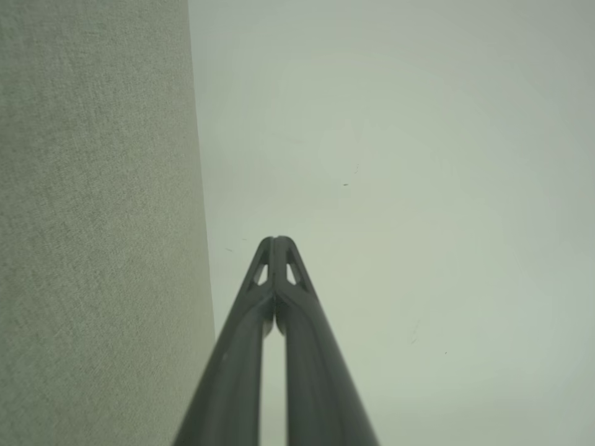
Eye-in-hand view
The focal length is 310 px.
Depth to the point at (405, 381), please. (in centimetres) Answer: 75.6cm
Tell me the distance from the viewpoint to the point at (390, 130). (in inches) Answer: 20.6in
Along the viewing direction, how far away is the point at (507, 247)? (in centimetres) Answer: 59.8cm
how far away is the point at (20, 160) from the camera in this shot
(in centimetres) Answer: 9.8cm
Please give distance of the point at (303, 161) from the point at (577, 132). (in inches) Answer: 17.2in
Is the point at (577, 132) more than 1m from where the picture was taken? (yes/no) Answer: no
